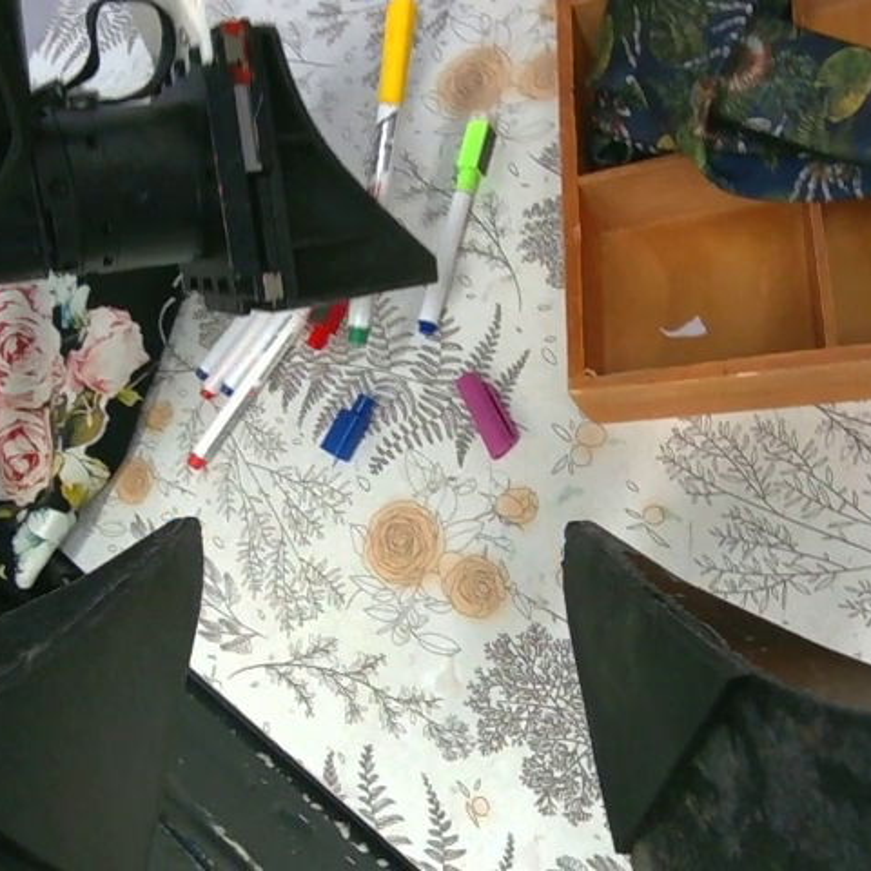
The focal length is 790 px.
[request] How far ahead of the fingertips is the blue cap at <347, 427>, measured along the gripper's pointing direction (centimeters)?
[reply] 16.6 cm
[request] Determine how far the end effector tips are from the pink cap at <487, 414>. I need it in centimeters.
[reply] 20.8 cm
[request] Determine the left-right offset of the wooden tray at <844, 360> from the fingertips. I need it in centimeters.
[reply] Right: 15.0 cm
